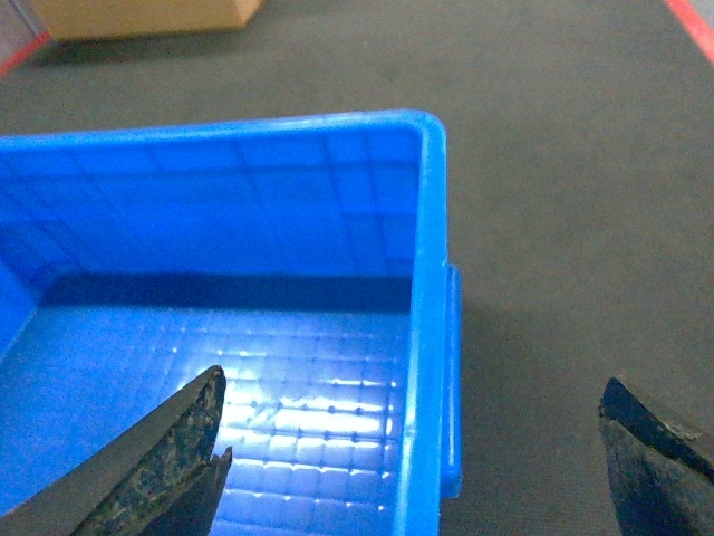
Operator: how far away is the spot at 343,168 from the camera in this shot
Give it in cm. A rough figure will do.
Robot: Looking through the camera, the spot at 343,168 is about 30 cm away.
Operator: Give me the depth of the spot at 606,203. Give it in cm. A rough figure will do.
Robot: The z-distance from the camera to the spot at 606,203 is 44 cm.
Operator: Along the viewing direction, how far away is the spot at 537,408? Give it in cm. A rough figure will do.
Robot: The spot at 537,408 is at a depth of 33 cm.
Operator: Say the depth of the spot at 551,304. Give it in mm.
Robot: Looking through the camera, the spot at 551,304 is about 380 mm away.
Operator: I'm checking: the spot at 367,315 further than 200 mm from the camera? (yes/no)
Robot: Yes
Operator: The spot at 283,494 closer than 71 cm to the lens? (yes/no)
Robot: Yes
